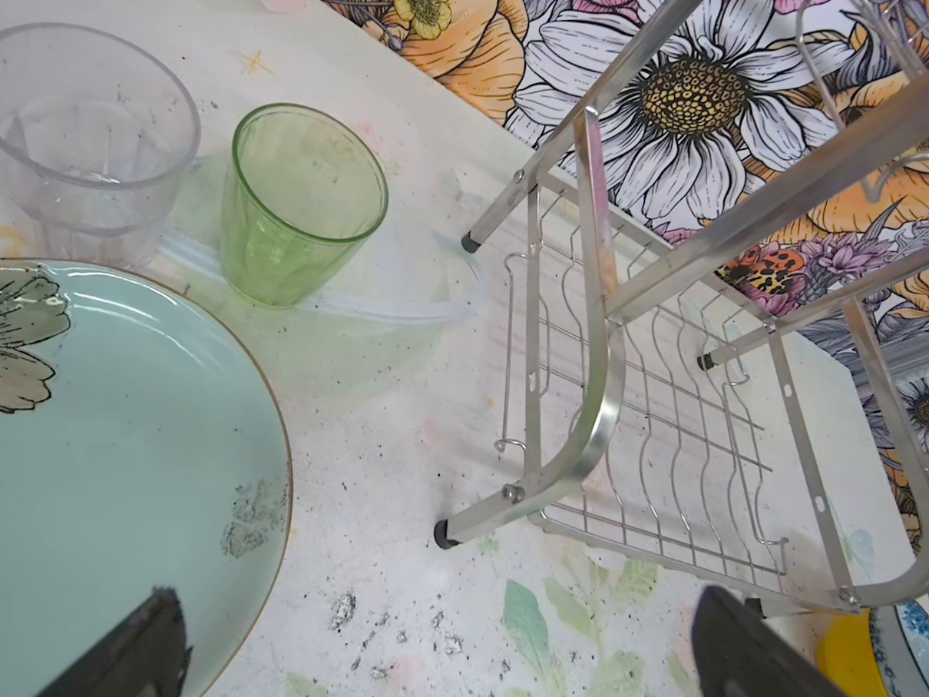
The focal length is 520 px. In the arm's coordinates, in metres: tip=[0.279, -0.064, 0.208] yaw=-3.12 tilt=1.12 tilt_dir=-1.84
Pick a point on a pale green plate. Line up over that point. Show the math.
Pale green plate: pixel (8, 437)
Spot straight below the gripper: (226, 660)
Gap right in the picture ≈ -0.102 m
Gap up in the picture ≈ 0.074 m
Picture right, in the arm's axes = (cos(yaw), sin(yaw)) = (cos(-3.12), sin(-3.12)) = (-1.000, -0.022)
Picture up, in the arm's axes = (-sin(yaw), cos(yaw)) = (0.022, -1.000)
Move = gap right × picture right + gap up × picture up = -0.102 × (-1.000, -0.022) + 0.074 × (0.022, -1.000) = (0.104, -0.072) m
New position = tip + move = (0.279, -0.064) + (0.104, -0.072) = (0.383, -0.136) m
Length of the move = √(0.104² + (-0.072)²) = 0.126 m
Lined up before the move (within 0.02 m)? 0.126 ≥ 0.02, so no
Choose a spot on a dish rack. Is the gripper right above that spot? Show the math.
Dish rack: pixel (652, 482)
Spot straight below the gripper: (226, 660)
Gap right in the picture ≈ 0.331 m
Gap up in the picture ≈ 0.127 m
Picture right, in the arm's axes = (cos(yaw), sin(yaw)) = (cos(-3.12), sin(-3.12)) = (-1.000, -0.022)
Picture up, in the arm's axes = (-sin(yaw), cos(yaw)) = (0.022, -1.000)
Move = gap right × picture right + gap up × picture up = 0.331 × (-1.000, -0.022) + 0.127 × (0.022, -1.000) = (-0.328, -0.134) m
New position = tip + move = (0.279, -0.064) + (-0.328, -0.134) = (-0.049, -0.198) m
Length of the move = √((-0.328)² + (-0.134)²) = 0.354 m
Lined up (within 0.02 m)? 0.354 ≥ 0.02, so no
